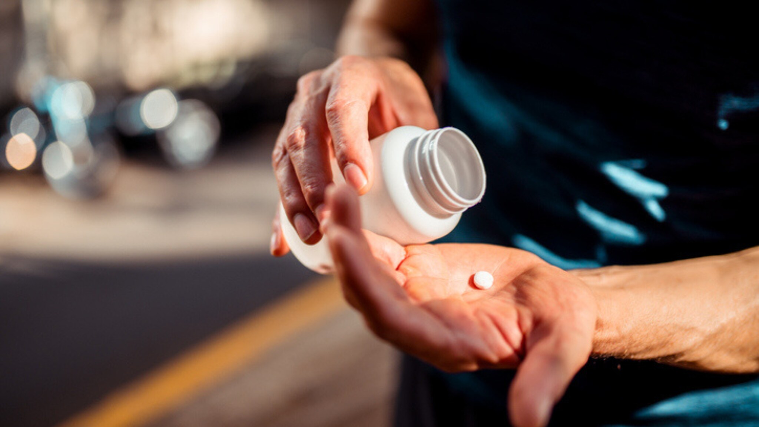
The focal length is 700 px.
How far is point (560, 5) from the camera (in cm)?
37.1
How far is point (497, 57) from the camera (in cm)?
40.5
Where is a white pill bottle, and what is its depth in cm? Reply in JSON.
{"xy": [408, 190], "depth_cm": 30.8}
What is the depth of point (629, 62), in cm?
35.7
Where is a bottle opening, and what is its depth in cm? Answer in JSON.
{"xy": [446, 171], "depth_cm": 31.6}
